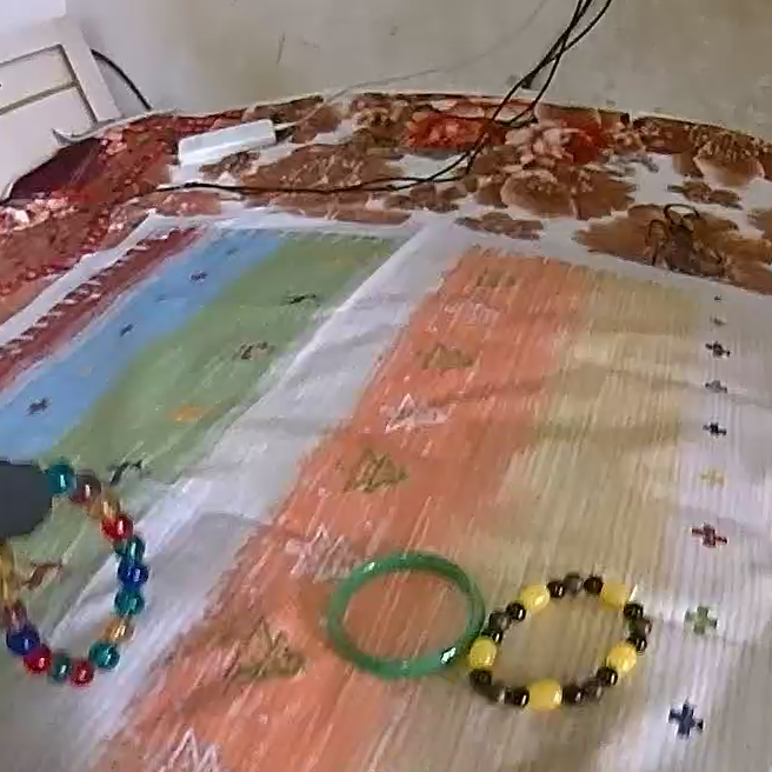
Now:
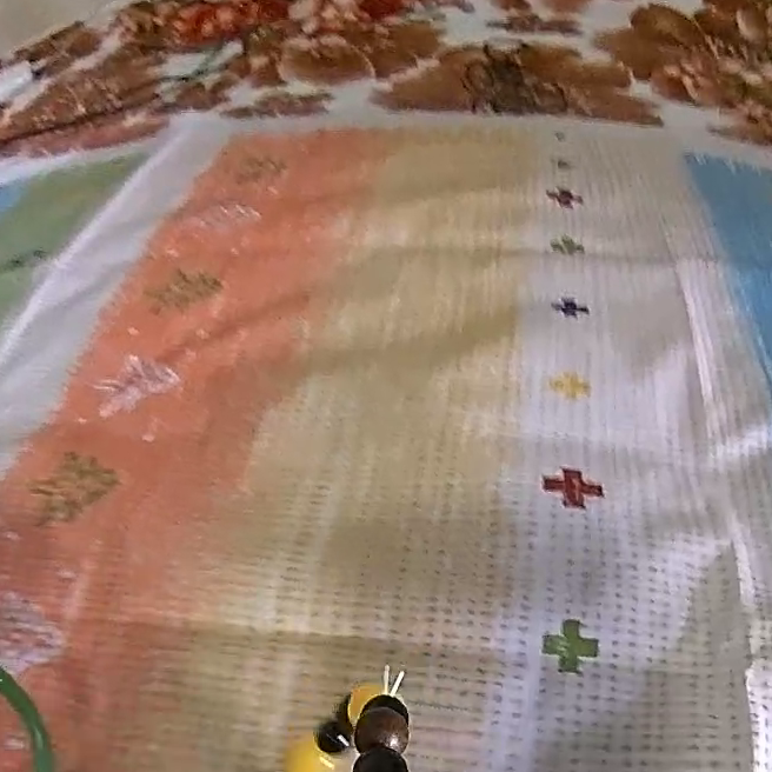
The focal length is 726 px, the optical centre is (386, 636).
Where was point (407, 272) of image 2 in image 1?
[608, 383]
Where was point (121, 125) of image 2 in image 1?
[365, 206]
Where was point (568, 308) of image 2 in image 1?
[714, 430]
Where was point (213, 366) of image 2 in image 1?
[472, 417]
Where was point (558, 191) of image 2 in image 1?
[713, 344]
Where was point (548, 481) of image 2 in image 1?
[695, 531]
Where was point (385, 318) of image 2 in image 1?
[593, 412]
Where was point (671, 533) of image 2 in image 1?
[765, 573]
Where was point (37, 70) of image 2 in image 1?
[280, 130]
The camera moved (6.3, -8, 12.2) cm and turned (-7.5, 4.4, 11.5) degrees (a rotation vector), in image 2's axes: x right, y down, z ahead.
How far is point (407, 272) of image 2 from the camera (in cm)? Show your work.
In image 1: (608, 383)
Lens distortion: too large to triangulate
Depth by eye ≈ 31.4 cm
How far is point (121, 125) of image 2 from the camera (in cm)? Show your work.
In image 1: (365, 206)
Lens distortion: too large to triangulate
Depth by eye ≈ 49.8 cm
